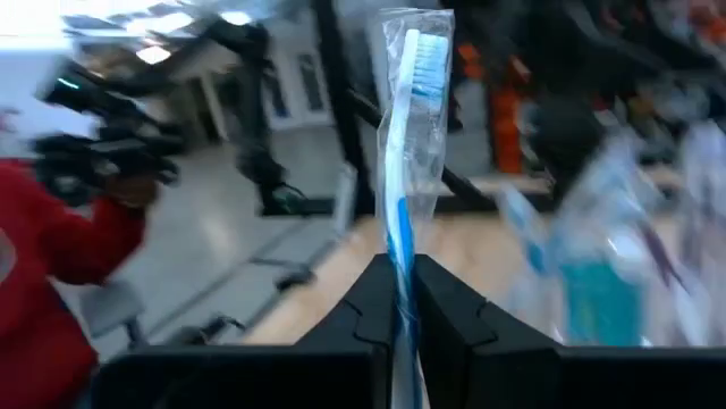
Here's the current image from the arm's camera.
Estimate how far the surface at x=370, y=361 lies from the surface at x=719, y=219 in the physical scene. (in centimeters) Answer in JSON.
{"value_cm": 36.4}
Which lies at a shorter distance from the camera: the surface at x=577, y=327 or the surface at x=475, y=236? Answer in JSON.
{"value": "surface at x=577, y=327"}
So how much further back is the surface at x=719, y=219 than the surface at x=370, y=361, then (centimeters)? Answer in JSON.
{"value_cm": 24.2}
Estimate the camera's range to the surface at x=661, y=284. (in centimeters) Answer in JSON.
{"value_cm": 28.5}
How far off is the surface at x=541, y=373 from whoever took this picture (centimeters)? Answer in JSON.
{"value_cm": 3.8}
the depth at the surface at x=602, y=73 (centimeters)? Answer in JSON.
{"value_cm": 23.7}
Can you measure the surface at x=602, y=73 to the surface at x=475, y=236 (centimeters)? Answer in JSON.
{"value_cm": 35.0}
